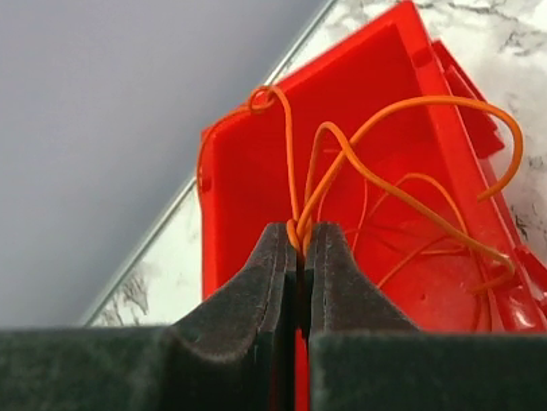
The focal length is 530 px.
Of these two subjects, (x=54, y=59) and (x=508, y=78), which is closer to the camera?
(x=508, y=78)

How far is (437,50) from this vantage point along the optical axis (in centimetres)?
19.2

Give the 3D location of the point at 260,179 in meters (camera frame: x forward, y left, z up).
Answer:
(0.261, 0.006, 0.013)

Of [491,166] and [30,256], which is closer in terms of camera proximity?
[491,166]

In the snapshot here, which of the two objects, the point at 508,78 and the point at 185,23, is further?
the point at 185,23

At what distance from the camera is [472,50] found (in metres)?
0.270

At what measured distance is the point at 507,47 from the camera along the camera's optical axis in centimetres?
25.6

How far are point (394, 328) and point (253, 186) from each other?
18.3 cm

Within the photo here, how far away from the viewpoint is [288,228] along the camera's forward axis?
13.6 cm

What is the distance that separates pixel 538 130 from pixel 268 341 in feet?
0.674

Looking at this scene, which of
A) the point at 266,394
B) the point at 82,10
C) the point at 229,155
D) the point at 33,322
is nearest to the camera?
the point at 266,394

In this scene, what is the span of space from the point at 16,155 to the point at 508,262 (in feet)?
1.130

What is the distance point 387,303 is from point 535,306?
6.7 cm

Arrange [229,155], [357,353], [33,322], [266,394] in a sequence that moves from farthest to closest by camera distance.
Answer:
[33,322] > [229,155] > [266,394] > [357,353]

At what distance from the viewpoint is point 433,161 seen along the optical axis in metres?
0.254

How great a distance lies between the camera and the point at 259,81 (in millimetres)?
436

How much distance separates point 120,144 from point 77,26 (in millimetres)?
93

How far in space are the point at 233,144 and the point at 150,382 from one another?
222 millimetres

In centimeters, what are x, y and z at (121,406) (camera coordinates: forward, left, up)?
(3.3, 0.9, -1.2)

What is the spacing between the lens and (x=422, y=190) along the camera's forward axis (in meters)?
0.254

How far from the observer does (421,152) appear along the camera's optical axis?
0.853ft

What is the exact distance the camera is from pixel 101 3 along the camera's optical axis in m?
0.353

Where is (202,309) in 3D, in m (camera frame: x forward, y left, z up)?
(0.089, 0.011, -0.017)
